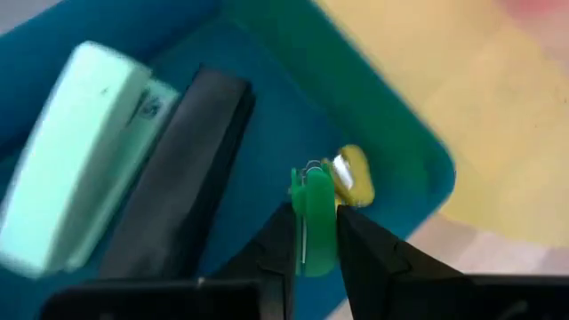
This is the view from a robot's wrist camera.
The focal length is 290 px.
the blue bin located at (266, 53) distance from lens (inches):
8.3
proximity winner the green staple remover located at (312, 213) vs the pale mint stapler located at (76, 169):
green staple remover
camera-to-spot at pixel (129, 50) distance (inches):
6.9
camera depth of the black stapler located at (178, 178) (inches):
5.5
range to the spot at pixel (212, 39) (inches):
8.2
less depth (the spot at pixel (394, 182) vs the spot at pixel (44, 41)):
spot at pixel (44, 41)
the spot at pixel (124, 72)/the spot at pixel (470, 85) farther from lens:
spot at pixel (470, 85)
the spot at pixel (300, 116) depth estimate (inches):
8.1
